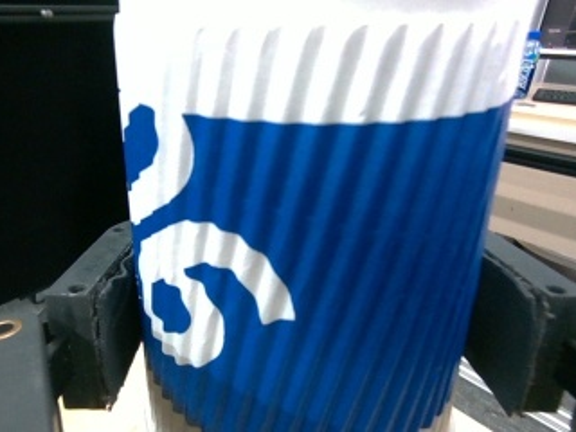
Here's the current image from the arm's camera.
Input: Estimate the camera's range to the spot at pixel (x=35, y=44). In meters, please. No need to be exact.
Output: About 1.00 meters from the camera.
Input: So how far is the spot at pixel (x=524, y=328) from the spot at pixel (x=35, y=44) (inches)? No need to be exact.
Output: 50 inches or so.
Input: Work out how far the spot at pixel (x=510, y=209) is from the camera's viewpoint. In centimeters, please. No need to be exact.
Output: The camera is 137 centimeters from the spot at pixel (x=510, y=209).
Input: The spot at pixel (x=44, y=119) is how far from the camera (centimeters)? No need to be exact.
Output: It's 107 centimeters away.
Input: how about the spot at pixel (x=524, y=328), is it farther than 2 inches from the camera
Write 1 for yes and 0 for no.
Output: 1
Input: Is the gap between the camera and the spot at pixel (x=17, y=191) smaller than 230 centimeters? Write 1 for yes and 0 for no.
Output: 1
